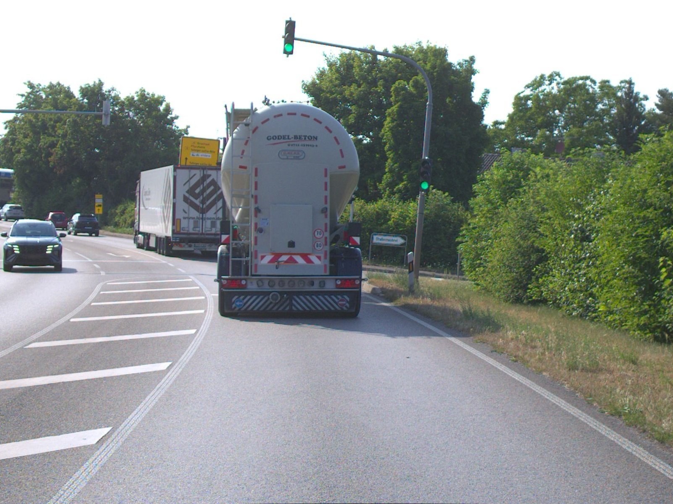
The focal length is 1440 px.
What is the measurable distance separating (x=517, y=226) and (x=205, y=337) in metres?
13.0

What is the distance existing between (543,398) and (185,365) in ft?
15.1

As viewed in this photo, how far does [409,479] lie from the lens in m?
8.96

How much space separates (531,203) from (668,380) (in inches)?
732

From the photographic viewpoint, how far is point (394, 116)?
69243 mm

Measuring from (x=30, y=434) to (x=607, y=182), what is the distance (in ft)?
57.2

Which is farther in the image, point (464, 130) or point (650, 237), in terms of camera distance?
point (464, 130)

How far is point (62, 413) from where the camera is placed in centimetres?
1199

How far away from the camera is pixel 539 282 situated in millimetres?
31012

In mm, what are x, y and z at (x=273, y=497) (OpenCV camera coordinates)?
(-365, 1408, 8325)

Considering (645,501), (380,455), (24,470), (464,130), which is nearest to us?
(645,501)

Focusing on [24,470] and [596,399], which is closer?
[24,470]

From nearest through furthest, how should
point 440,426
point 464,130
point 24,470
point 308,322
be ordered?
point 24,470 → point 440,426 → point 308,322 → point 464,130

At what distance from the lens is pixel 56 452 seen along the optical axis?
32.3 ft

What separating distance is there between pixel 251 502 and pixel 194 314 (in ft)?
57.7

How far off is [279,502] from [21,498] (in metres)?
1.45

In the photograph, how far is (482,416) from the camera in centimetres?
1229

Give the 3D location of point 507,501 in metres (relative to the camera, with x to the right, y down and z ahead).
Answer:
(0.98, 1.43, 8.30)

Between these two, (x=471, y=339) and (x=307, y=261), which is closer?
(x=471, y=339)

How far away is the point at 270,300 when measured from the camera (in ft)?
80.9

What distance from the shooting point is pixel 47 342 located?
62.4ft

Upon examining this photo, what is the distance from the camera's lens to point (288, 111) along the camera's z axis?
25.0 m

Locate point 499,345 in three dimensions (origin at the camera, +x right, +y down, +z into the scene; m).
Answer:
(2.21, 1.26, 19.52)
